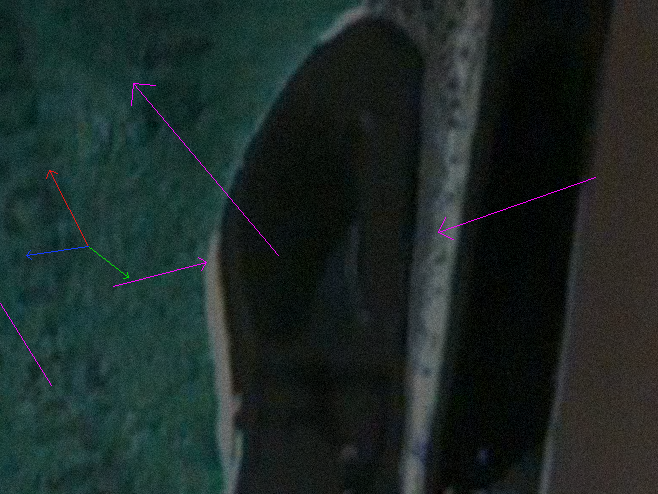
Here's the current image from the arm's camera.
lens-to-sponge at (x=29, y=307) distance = 0.149 m
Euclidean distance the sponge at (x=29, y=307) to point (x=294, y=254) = 0.046 m
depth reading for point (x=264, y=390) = 0.182 m
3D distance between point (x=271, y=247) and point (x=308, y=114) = 0.022 m
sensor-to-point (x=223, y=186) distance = 0.149 m
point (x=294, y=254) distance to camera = 0.177 m
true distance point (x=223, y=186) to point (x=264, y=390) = 0.045 m
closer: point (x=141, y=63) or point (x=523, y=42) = point (x=141, y=63)
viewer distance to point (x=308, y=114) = 0.172 m
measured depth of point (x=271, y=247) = 0.176 m
